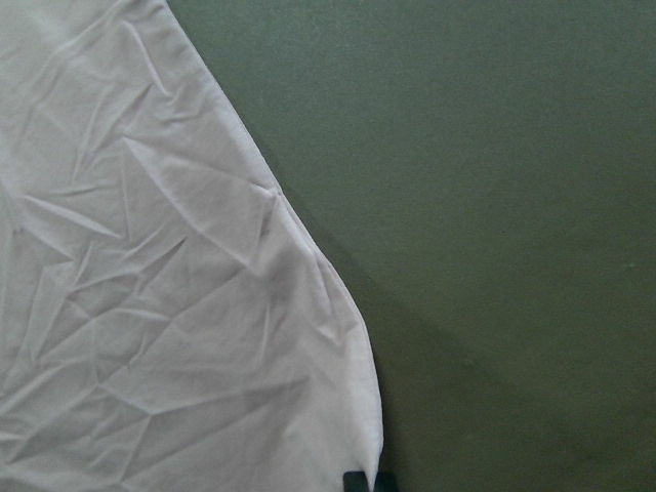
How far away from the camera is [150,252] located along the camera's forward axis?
212mm

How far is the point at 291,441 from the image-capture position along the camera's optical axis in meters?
0.20

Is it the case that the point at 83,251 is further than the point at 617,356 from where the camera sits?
Yes

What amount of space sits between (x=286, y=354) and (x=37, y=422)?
0.12 metres

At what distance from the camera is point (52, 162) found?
0.22 metres

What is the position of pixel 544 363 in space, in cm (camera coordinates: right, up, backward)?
(8.5, -4.7, -18.6)

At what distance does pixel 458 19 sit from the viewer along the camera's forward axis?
8.17 inches

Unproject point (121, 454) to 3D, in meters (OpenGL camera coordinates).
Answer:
(-0.089, -0.090, -0.203)

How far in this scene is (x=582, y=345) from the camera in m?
0.18

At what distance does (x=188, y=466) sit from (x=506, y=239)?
6.42 inches

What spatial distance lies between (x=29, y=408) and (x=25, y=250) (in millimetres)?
71

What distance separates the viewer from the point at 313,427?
19.3cm

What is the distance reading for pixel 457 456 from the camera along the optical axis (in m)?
0.19

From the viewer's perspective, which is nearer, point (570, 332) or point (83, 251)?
point (570, 332)

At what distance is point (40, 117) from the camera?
0.23 m

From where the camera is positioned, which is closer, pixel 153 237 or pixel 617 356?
pixel 617 356

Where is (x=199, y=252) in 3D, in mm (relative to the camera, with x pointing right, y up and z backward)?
(-57, -4, -209)

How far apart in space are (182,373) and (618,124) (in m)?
0.21

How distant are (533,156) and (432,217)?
0.05 m

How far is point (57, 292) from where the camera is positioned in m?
0.21

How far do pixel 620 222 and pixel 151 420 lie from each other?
0.21 meters
